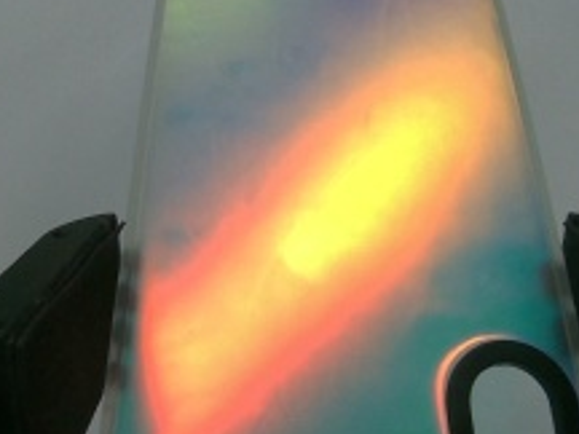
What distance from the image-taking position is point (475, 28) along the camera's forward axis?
0.342 feet

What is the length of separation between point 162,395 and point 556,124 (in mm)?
185

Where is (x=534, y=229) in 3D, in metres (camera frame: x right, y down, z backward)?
(0.036, 0.002, -0.086)

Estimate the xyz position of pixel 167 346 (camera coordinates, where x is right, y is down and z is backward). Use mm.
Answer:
(-17, 18, -81)

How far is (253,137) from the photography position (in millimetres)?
95

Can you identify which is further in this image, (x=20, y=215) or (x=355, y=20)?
(x=20, y=215)

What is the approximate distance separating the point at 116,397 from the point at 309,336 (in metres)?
0.03

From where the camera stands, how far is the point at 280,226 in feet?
0.29

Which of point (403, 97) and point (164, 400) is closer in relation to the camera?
point (164, 400)

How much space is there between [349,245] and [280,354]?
19 mm

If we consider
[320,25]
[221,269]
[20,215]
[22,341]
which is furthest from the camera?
[20,215]

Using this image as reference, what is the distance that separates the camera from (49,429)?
0.07 m

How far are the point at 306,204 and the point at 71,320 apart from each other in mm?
38

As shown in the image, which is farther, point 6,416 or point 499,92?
point 499,92

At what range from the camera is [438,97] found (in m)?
0.10

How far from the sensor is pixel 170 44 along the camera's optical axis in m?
0.11

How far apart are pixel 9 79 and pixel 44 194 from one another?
64mm

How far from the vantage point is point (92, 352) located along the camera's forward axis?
7.9 cm

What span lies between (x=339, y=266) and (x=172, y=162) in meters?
0.03

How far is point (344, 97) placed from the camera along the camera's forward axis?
0.322 feet

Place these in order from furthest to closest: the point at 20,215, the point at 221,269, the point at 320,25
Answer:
the point at 20,215 > the point at 320,25 > the point at 221,269

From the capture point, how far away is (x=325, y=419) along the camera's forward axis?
75 millimetres

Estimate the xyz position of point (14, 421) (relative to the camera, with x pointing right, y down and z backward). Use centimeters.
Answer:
(-3.0, 2.3, -6.3)
